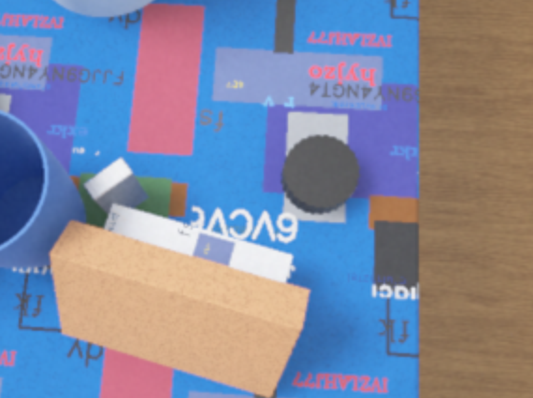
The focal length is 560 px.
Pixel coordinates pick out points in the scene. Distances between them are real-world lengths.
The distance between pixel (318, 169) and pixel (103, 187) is 13.5cm.
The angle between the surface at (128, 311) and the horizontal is 58 degrees.
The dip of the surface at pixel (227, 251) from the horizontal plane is 0 degrees.
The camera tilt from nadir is 14 degrees.
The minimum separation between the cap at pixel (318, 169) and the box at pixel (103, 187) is 8.9cm.
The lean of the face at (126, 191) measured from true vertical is 0 degrees.
